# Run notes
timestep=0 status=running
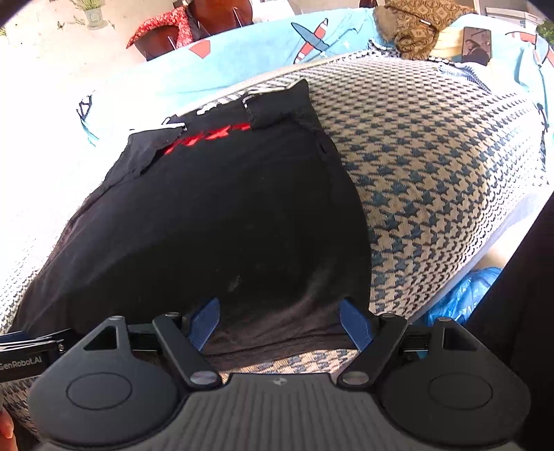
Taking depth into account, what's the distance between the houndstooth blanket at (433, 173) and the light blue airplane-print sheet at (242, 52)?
57.5 cm

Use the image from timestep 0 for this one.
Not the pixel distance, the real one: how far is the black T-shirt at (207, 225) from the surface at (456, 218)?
24.8 cm

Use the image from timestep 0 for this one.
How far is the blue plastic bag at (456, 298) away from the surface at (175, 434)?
49.4 cm

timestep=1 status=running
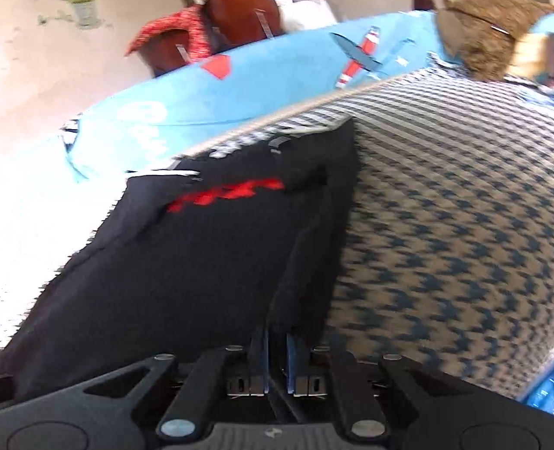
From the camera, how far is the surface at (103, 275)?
31.0 cm

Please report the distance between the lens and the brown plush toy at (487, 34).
44.9 cm

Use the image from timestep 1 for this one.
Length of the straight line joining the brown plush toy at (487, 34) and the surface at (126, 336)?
73.8 cm

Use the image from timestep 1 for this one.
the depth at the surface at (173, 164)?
50.4 cm

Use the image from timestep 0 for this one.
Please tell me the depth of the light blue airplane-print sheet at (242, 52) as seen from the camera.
52.7 cm

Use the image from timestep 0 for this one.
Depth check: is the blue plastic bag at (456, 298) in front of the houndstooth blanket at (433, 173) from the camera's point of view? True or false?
False

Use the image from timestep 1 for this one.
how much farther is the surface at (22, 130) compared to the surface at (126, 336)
75.0 cm

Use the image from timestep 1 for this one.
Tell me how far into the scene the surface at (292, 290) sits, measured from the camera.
16.5 cm

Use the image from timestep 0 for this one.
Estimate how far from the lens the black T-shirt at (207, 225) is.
21.1 cm

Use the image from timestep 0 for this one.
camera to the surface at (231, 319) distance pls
17.4 cm

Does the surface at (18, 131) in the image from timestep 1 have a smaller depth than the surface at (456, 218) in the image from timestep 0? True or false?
False

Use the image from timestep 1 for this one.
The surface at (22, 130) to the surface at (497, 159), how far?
146.7 cm

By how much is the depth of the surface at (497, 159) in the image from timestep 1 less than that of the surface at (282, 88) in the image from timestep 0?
14.8 cm

